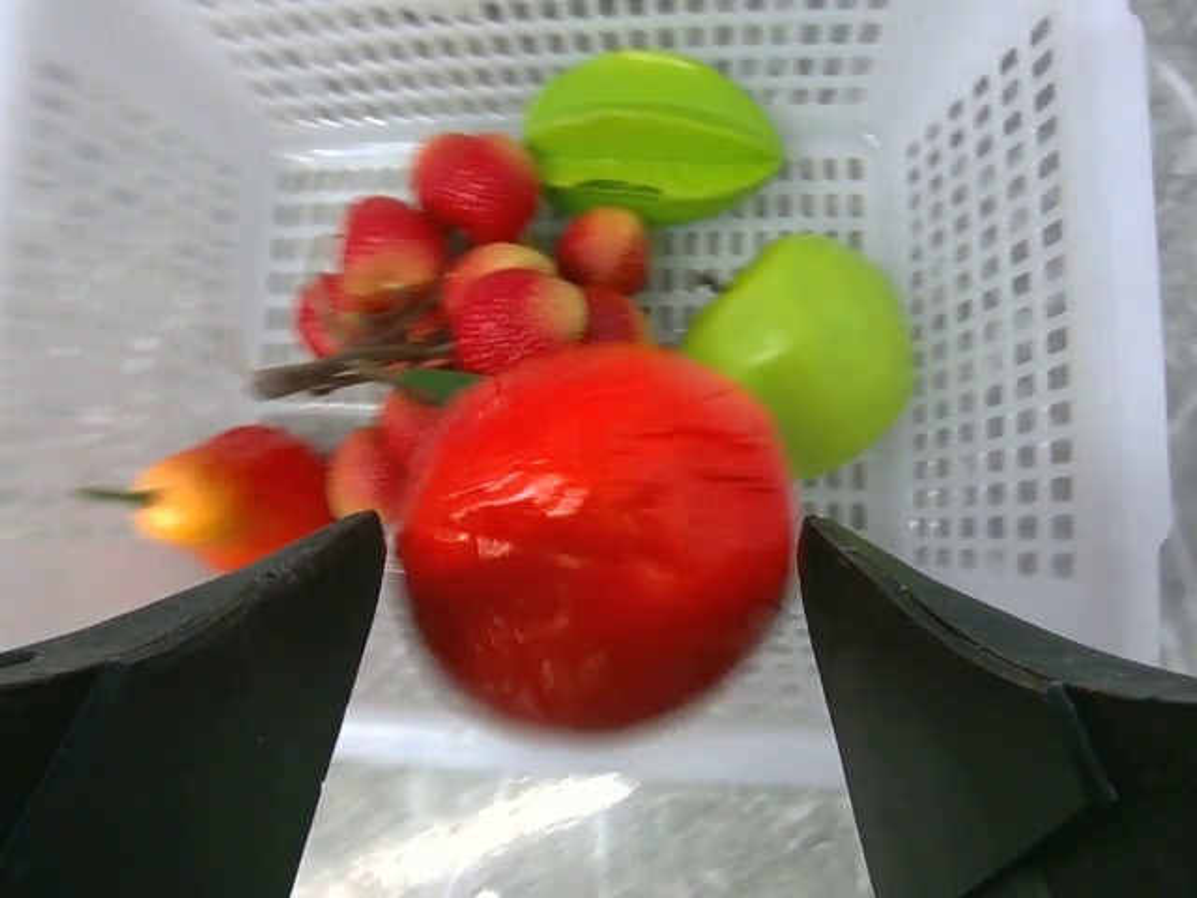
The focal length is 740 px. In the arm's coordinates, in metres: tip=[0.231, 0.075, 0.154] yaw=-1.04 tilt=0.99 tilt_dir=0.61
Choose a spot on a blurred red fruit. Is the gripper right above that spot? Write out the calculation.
Blurred red fruit: at (599, 534)
Spot straight below the gripper: (586, 536)
Error right in the image: about 0.006 m
Error up in the image: about 0.001 m
Image right, in the arm's axes = (cos(yaw), sin(yaw)) = (cos(-1.04), sin(-1.04)) = (0.506, -0.862)
Image up, in the arm's axes = (-sin(yaw), cos(yaw)) = (0.862, 0.506)
Move = error right * image right + error up * image up = 0.006 * (0.506, -0.862) + 0.001 * (0.862, 0.506) = (0.004, -0.005) m
New position = tip + move = (0.231, 0.075) + (0.004, -0.005) = (0.235, 0.070) m
Distance to move = sqrt(0.004^2 + (-0.005)^2) = 0.006 m
Lined up (within 0.02 m)? 0.006 < 0.02, so yes
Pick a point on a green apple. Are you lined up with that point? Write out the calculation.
Green apple: at (816, 348)
Spot straight below the gripper: (586, 536)
Error right in the image: about 0.058 m
Error up in the image: about 0.055 m
Image right, in the arm's axes = (cos(yaw), sin(yaw)) = (cos(-1.04), sin(-1.04)) = (0.506, -0.862)
Image up, in the arm's axes = (-sin(yaw), cos(yaw)) = (0.862, 0.506)
Move = error right * image right + error up * image up = 0.058 * (0.506, -0.862) + 0.055 * (0.862, 0.506) = (0.077, -0.022) m
New position = tip + move = (0.231, 0.075) + (0.077, -0.022) = (0.308, 0.053) m
Distance to move = sqrt(0.077^2 + (-0.022)^2) = 0.080 m
Lined up (within 0.02 m)? 0.080 >= 0.02, so no
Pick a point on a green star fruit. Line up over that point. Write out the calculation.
Green star fruit: at (653, 130)
Spot straight below the gripper: (586, 536)
Error right in the image: about 0.007 m
Error up in the image: about 0.141 m
Image right, in the arm's axes = (cos(yaw), sin(yaw)) = (cos(-1.04), sin(-1.04)) = (0.506, -0.862)
Image up, in the arm's axes = (-sin(yaw), cos(yaw)) = (0.862, 0.506)
Move = error right * image right + error up * image up = 0.007 * (0.506, -0.862) + 0.141 * (0.862, 0.506) = (0.125, 0.065) m
New position = tip + move = (0.231, 0.075) + (0.125, 0.065) = (0.356, 0.140) m
Distance to move = sqrt(0.125^2 + 0.065^2) = 0.141 m
Lined up before moving (within 0.02 m)? 0.141 >= 0.02, so no
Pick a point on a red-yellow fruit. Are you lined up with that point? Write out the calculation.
Red-yellow fruit: at (236, 491)
Spot straight below the gripper: (586, 536)
Error right in the image: about -0.134 m
Error up in the image: about 0.013 m
Image right, in the arm's axes = (cos(yaw), sin(yaw)) = (cos(-1.04), sin(-1.04)) = (0.506, -0.862)
Image up, in the arm's axes = (-sin(yaw), cos(yaw)) = (0.862, 0.506)
Move = error right * image right + error up * image up = -0.134 * (0.506, -0.862) + 0.013 * (0.862, 0.506) = (-0.057, 0.122) m
New position = tip + move = (0.231, 0.075) + (-0.057, 0.122) = (0.174, 0.197) m
Distance to move = sqrt((-0.057)^2 + 0.122^2) = 0.135 m
Lined up (within 0.02 m)? 0.135 >= 0.02, so no
